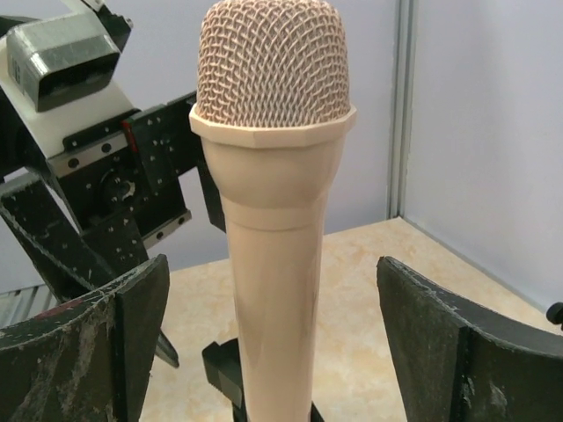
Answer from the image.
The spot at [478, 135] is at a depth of 649 mm.
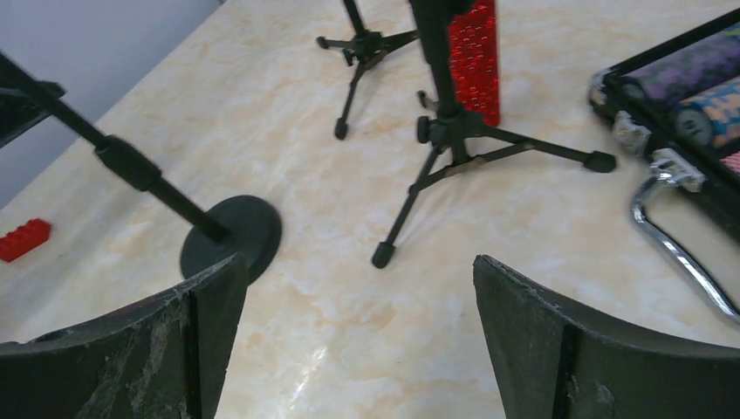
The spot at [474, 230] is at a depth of 299 mm.
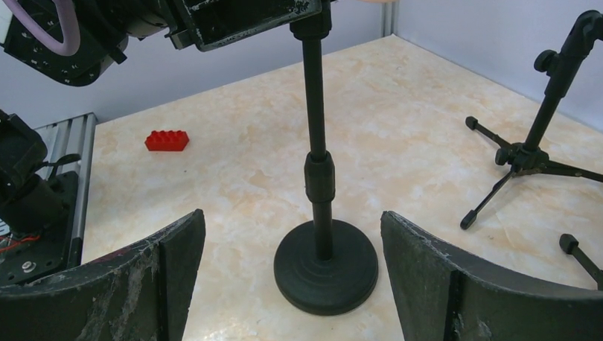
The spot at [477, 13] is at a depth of 601 mm.
